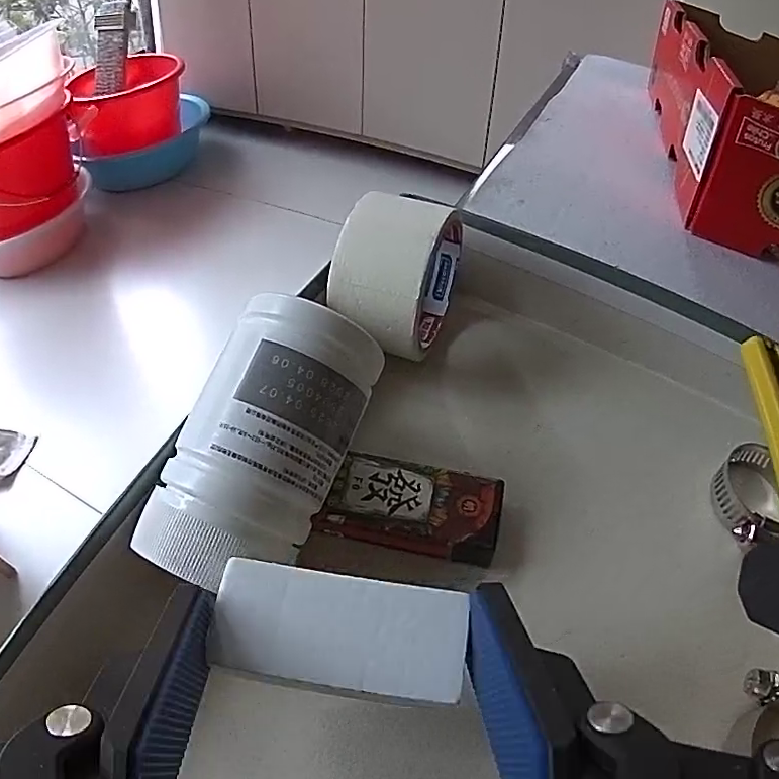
Quick check: width of the grey printed label @ 266,437?
0.029 metres

Depth to the grey printed label @ 266,437, please.
It's 0.133 metres away.

Could you figure out which of the white Chinese character @ 414,503 and the flat white rectangular block @ 344,641 is farther away?
The farther one is the white Chinese character.

